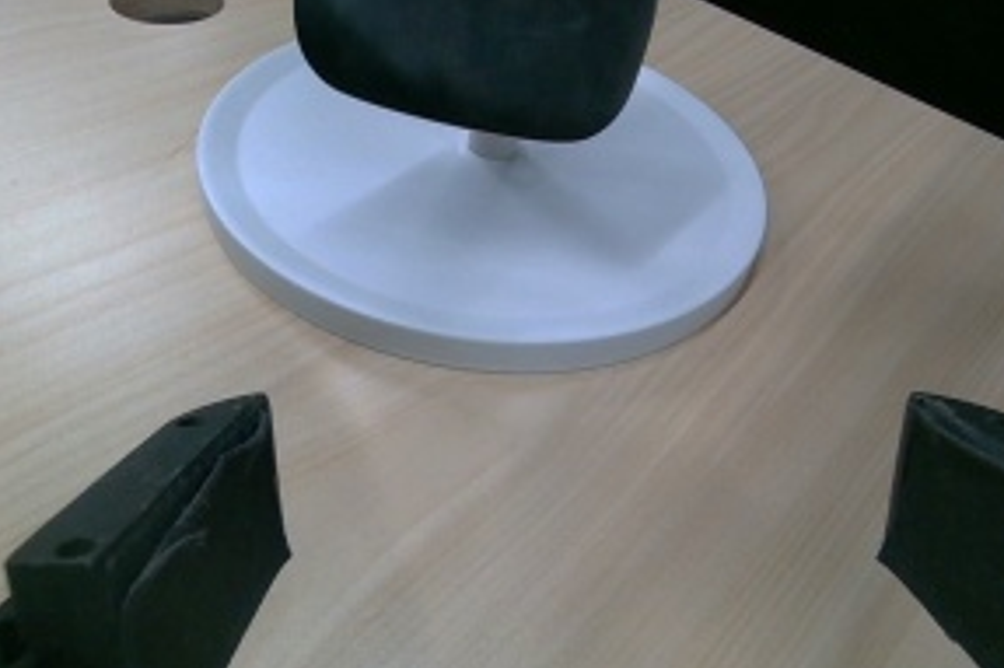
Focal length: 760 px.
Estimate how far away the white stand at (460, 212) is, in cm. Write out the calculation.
Physical size ~ 19.0 cm
Edges: (203, 195), (762, 233)
Apparent size = sqrt((762 - 203)**2 + (233 - 195)**2) = 560 px
Distance = focal length * physical size / apparent size = 760 * 19.0 / 560 = 25.8 cm
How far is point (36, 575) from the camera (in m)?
0.061
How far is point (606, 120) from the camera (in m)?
0.204
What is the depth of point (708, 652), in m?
0.176
